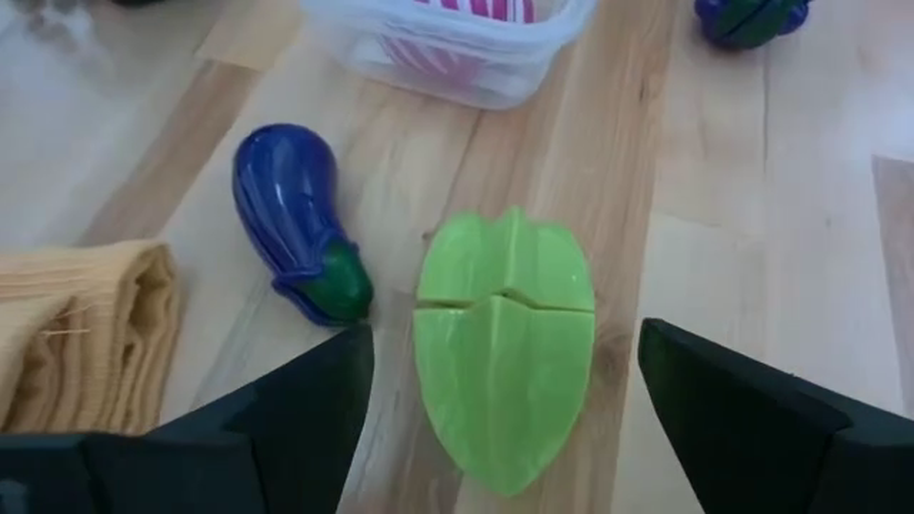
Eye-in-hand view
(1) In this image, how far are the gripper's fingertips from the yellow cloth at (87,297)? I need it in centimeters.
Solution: 12.0 cm.
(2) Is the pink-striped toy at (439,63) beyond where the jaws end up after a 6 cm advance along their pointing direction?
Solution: Yes.
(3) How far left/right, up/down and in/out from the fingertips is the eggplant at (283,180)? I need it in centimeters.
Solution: 6.7 cm to the left, 3.0 cm up, 5.1 cm forward.
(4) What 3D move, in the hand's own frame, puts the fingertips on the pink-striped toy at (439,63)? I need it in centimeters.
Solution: 1.9 cm to the left, 6.7 cm up, 9.3 cm forward.
